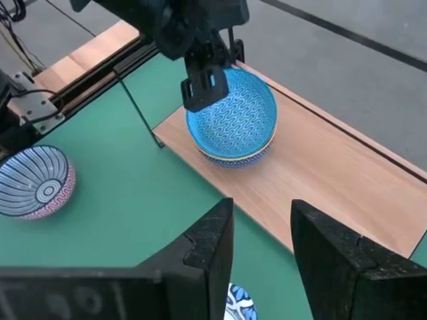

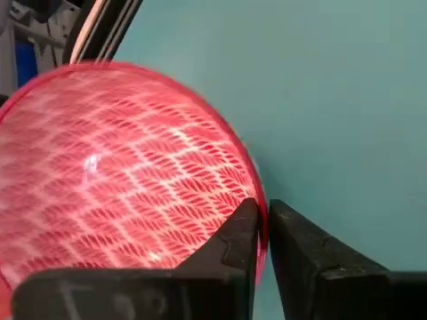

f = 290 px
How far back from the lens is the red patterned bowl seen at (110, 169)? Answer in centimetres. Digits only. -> 14.6
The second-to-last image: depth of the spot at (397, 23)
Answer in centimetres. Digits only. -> 170.4
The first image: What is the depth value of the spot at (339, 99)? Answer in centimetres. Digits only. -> 148.6
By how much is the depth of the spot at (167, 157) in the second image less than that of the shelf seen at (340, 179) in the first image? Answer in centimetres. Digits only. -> 26.2
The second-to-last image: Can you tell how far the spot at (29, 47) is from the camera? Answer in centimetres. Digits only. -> 191.0
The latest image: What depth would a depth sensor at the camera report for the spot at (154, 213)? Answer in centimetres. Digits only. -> 14.8
